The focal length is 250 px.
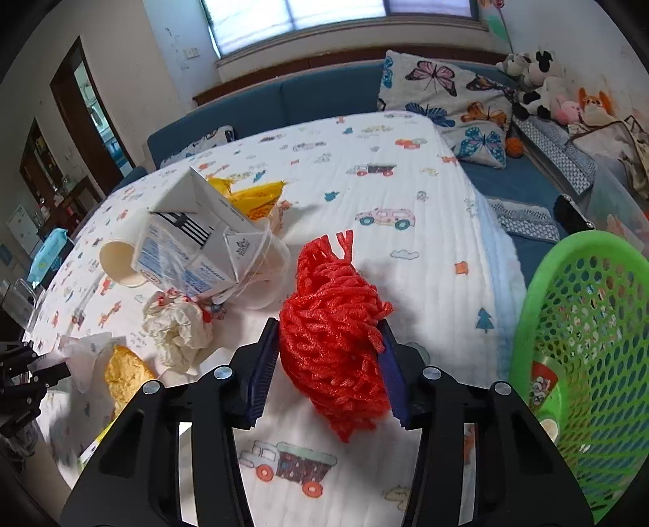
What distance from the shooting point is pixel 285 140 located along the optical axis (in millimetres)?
398

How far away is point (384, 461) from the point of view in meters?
0.095

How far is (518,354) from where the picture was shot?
0.105m

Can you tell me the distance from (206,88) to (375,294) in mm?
2044

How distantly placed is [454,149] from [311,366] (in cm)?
93.2

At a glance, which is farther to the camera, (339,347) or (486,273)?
(486,273)

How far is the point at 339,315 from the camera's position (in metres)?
0.104

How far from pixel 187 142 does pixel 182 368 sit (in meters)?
1.543

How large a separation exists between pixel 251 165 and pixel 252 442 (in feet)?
1.182

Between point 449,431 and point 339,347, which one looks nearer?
point 449,431

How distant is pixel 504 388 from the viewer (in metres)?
0.061

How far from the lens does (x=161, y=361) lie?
0.406 ft

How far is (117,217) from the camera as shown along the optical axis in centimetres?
43.0

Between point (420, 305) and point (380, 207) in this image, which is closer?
point (420, 305)

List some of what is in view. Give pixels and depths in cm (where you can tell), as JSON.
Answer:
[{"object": "blue sofa", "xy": [284, 101], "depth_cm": 102.4}, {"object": "red foam net", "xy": [333, 345]}, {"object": "green mesh basket", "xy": [584, 324]}]

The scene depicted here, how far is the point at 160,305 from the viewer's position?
0.142m

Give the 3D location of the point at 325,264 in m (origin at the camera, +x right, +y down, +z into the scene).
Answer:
(0.000, 0.001, 0.127)

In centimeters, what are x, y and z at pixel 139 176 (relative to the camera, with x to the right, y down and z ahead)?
(-128.4, -58.6, 129.1)
